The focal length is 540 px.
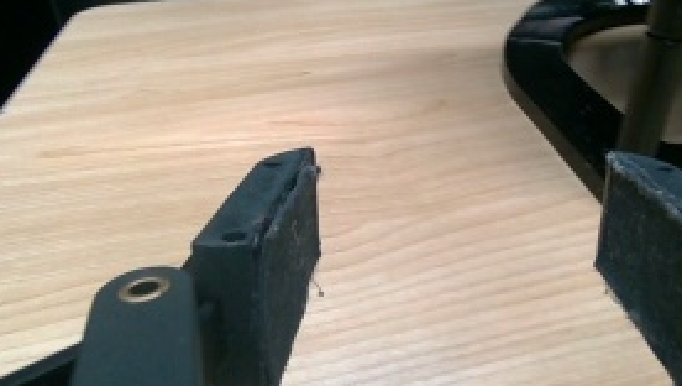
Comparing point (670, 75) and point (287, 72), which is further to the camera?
point (287, 72)

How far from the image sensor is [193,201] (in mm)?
257

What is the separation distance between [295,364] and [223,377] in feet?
0.359

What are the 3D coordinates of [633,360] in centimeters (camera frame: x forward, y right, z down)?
(16.7, 9.5, 5.5)

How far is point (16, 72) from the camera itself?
1.279 metres

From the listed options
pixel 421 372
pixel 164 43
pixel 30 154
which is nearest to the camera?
pixel 421 372

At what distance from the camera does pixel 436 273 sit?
0.206m

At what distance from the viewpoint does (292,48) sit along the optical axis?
1.260 ft

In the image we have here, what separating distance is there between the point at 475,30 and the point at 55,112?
284 millimetres

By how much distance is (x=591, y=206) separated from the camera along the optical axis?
0.740 feet

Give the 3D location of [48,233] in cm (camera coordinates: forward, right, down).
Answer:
(24.8, -12.4, 1.7)

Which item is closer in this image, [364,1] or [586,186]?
[586,186]

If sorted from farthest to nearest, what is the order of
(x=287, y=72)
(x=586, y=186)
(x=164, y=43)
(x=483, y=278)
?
(x=164, y=43) → (x=287, y=72) → (x=586, y=186) → (x=483, y=278)

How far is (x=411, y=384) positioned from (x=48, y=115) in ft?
0.901

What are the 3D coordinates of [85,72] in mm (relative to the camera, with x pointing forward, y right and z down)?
(379, -171, -81)

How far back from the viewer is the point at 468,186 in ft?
0.804

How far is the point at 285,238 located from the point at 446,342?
0.116 m

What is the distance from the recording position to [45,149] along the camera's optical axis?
0.304 metres

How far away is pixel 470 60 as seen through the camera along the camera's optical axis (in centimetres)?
34.9

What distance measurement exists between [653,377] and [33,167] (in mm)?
294

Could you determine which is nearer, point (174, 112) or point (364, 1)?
point (174, 112)

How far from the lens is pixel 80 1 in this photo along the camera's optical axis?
1.270 m

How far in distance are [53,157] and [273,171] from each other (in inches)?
9.72
